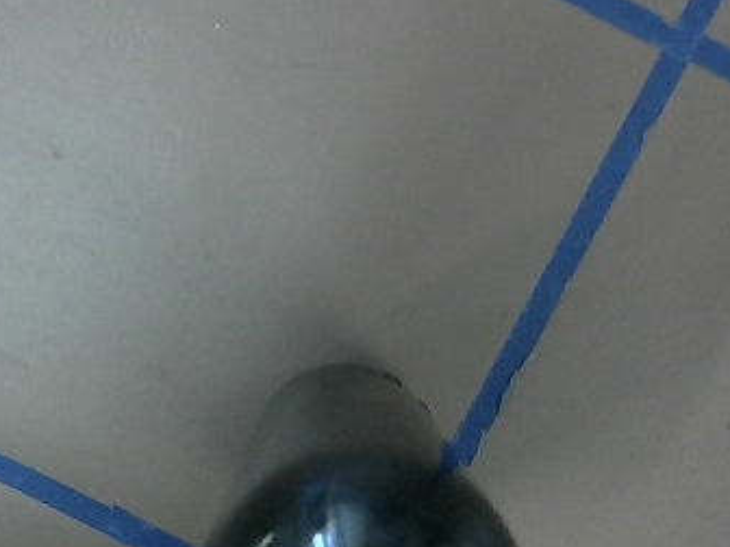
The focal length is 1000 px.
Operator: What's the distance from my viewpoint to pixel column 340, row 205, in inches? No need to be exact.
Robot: 14 inches
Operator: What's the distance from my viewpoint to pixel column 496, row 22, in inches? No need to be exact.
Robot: 13 inches
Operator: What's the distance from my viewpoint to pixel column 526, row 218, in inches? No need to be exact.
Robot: 14 inches
